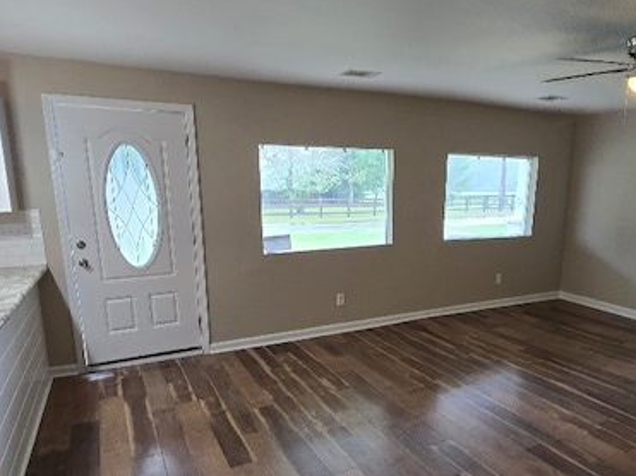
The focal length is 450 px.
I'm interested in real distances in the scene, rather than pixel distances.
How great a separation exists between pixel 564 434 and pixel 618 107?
410 centimetres

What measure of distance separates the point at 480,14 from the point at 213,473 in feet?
9.30

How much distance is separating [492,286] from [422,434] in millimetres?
3388

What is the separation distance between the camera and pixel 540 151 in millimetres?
5632

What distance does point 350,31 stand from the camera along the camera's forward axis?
2.79m

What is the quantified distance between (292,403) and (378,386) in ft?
2.31

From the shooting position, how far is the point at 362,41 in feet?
9.77

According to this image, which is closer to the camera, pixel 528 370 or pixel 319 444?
pixel 319 444

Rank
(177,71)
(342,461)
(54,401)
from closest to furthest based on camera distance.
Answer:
1. (342,461)
2. (54,401)
3. (177,71)

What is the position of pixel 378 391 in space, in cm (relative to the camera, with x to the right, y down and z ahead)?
(47, 119, 330)

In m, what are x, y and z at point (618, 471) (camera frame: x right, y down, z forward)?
(1.65, 1.29, 2.24)

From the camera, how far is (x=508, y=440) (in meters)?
2.57

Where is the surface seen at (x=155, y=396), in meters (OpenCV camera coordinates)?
(-1.20, 1.20, 3.30)

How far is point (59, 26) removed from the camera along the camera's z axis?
2832 millimetres

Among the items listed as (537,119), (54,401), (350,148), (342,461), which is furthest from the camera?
(537,119)

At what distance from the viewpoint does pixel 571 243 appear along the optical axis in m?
5.88

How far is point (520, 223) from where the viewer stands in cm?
589

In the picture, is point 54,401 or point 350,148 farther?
point 350,148

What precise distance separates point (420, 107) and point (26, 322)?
4032 mm

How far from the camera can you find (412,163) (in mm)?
4896

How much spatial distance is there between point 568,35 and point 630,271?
12.0ft

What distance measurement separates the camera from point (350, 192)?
189 inches
